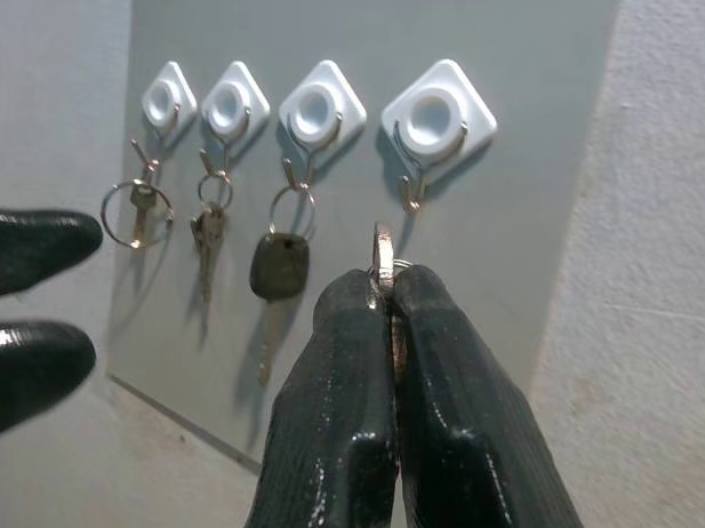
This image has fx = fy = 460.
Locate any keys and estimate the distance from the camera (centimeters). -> (382, 253), 11 centimetres
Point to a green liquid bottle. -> This photo doesn't show any green liquid bottle.
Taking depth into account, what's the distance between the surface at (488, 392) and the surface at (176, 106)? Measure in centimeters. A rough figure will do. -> about 27 centimetres
